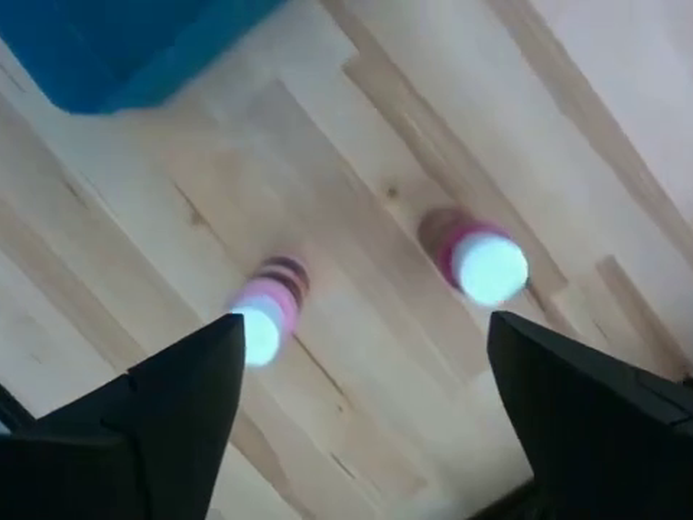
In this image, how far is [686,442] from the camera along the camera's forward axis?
0.056 m

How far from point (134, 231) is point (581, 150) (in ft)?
0.883

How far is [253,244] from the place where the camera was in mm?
286

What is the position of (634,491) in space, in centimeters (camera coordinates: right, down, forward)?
(3.9, 3.2, 6.5)

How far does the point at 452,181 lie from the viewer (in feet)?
0.904

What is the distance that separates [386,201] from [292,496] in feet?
0.691

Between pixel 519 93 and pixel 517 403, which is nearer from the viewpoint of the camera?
pixel 517 403

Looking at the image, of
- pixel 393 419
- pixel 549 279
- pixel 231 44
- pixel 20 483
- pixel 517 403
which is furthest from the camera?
pixel 393 419

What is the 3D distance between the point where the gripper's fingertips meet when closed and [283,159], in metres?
0.188

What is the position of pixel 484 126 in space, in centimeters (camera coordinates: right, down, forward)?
(7.8, -7.6, 26.9)

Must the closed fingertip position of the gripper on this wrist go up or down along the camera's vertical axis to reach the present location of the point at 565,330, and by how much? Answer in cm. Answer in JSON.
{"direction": "down", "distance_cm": 2.5}

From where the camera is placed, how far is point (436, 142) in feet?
0.891

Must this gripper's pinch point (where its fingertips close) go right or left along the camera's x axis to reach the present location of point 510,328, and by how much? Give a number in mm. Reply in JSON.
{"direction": "right", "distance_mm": 26}

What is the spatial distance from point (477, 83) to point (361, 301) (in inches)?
5.63

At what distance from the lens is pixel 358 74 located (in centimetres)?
26.5

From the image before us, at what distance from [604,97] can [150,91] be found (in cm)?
24.5

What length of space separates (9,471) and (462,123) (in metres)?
0.267

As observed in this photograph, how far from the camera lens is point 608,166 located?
27.1 cm

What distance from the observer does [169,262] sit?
29.0 centimetres

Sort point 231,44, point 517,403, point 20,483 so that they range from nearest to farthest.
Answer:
point 20,483 < point 517,403 < point 231,44

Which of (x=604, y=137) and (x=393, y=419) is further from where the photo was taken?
(x=393, y=419)

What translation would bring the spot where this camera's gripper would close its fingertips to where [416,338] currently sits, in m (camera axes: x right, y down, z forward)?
(0.036, 0.031, 0.187)

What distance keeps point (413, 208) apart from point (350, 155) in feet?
0.160

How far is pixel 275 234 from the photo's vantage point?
11.22 inches

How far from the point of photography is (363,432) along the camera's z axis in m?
0.310

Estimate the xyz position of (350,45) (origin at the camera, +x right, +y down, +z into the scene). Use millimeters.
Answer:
(2, -120, 262)

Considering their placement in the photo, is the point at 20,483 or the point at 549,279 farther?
the point at 549,279
